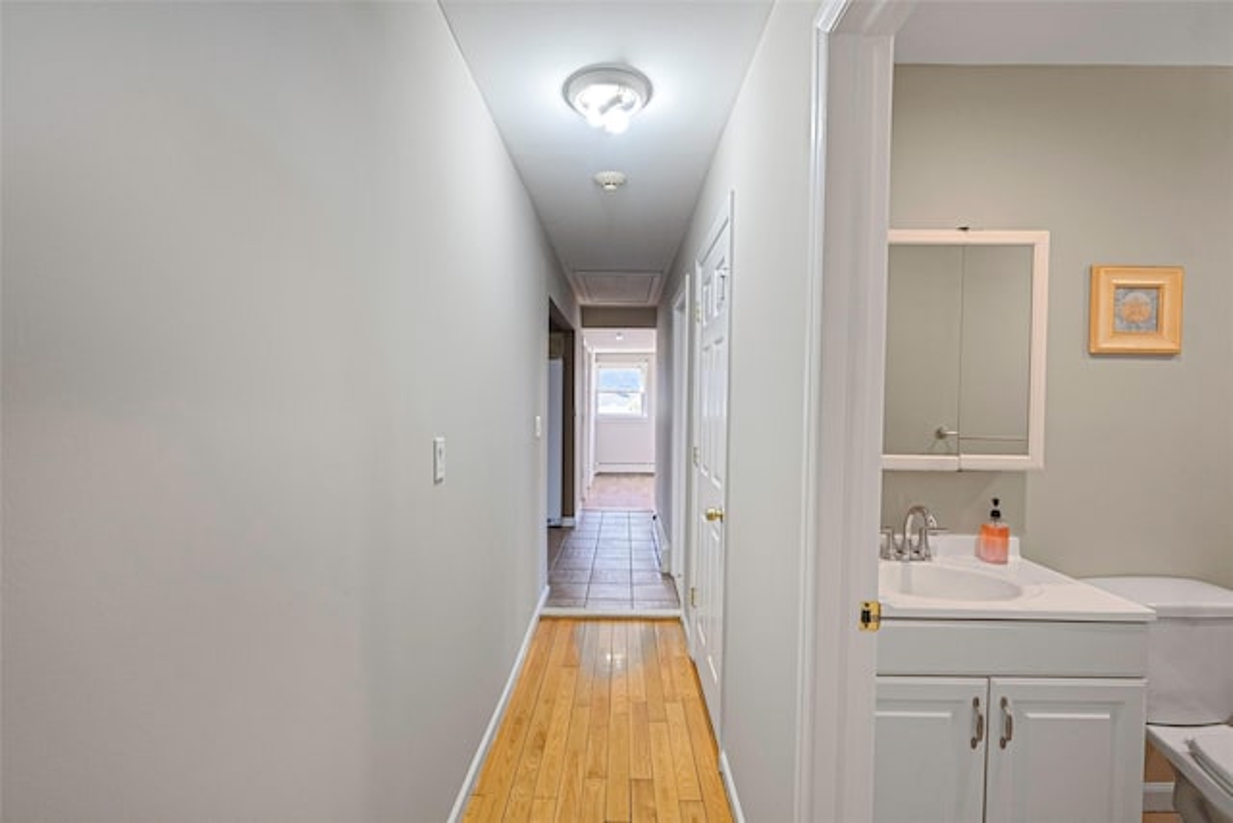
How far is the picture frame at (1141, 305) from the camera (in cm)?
185.6
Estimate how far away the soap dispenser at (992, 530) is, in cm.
180.9
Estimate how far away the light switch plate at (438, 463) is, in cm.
152.5
